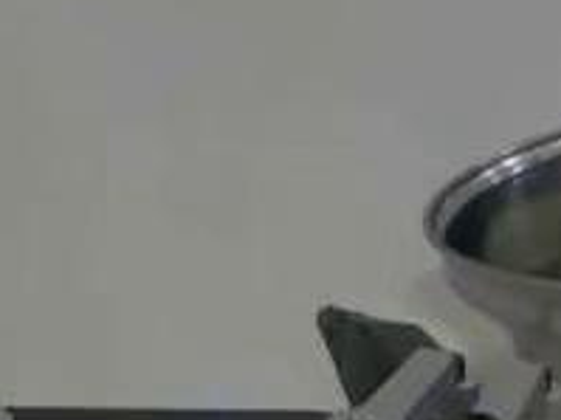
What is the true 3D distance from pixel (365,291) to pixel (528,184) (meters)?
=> 0.229 m
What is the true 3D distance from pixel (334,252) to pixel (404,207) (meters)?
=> 0.059 m
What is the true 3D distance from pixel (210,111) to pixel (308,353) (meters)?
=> 0.190 m
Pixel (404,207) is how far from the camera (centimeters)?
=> 68.6 cm
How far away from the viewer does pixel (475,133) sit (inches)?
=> 26.9 in
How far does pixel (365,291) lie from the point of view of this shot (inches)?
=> 27.4 in
